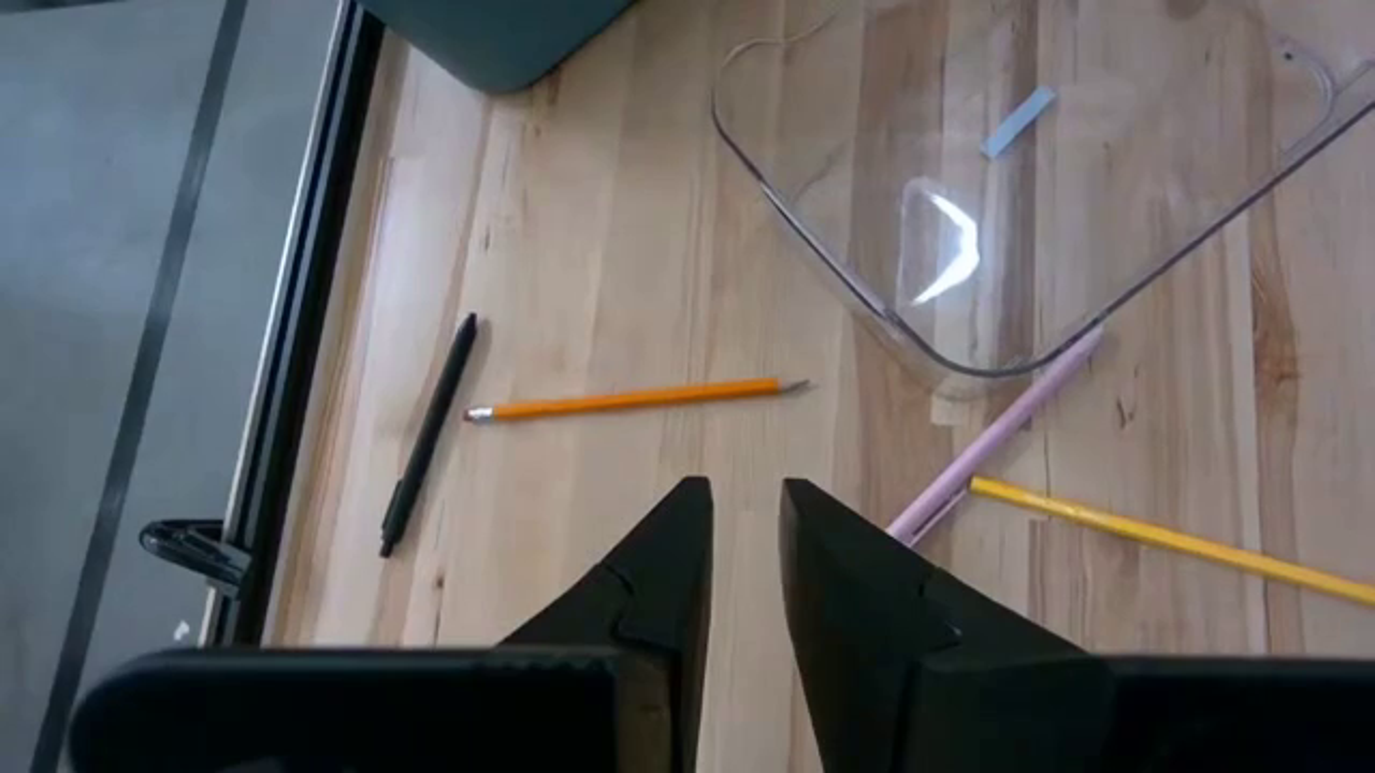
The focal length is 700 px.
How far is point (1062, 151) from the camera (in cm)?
33.7
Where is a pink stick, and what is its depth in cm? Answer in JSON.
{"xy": [989, 439], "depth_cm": 31.9}
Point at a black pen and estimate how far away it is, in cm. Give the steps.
Location: (426, 430)
Endpoints: (382, 554), (476, 314)
Size in the image = √((476 − 382)² + (554 − 314)²) = 258 px
True size ≈ 14.5 cm
Distance = focal length × true size / size in the image = 700 × 14.5 / 258 = 39.3 cm
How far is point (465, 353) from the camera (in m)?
0.401
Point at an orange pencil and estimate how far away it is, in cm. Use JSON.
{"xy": [634, 398], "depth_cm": 36.9}
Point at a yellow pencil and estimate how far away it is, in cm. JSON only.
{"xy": [1171, 535], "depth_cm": 29.2}
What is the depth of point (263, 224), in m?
1.720
